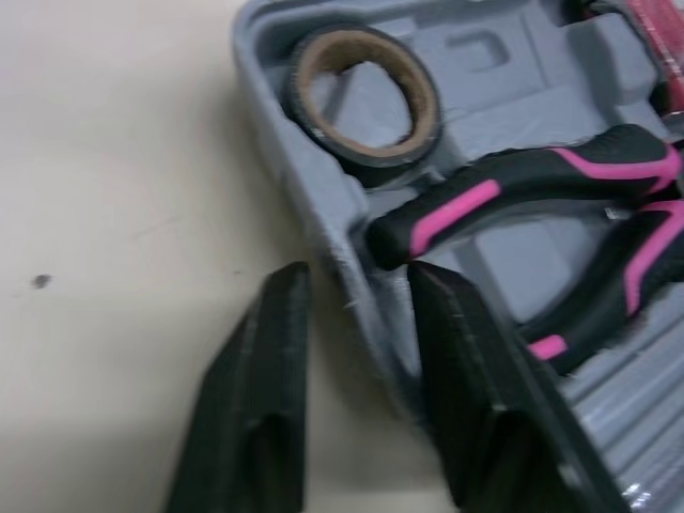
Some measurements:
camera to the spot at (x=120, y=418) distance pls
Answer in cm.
The spot at (x=120, y=418) sits about 9 cm away.
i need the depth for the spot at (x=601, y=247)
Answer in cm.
Roughly 12 cm from the viewpoint.
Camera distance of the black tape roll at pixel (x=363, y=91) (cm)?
10 cm, roughly.
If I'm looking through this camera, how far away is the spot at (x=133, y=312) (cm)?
10 cm or so.
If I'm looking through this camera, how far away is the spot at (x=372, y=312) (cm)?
The camera is 9 cm from the spot at (x=372, y=312).
